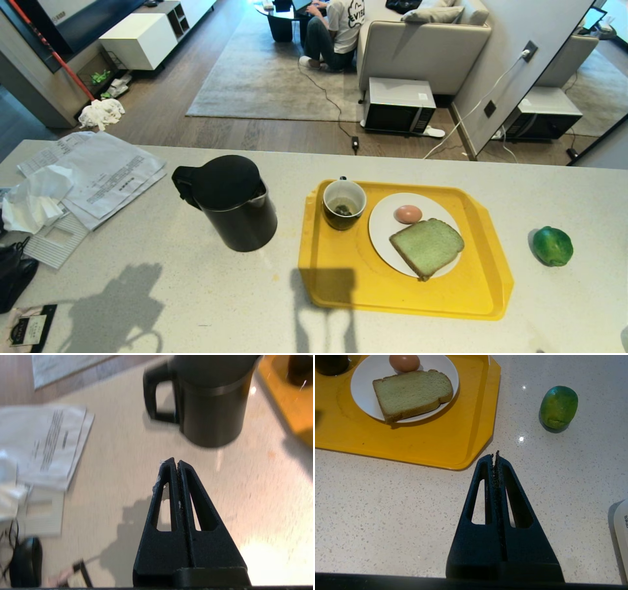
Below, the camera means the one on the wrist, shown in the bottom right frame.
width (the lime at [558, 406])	0.057 meters
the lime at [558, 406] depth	0.333 meters
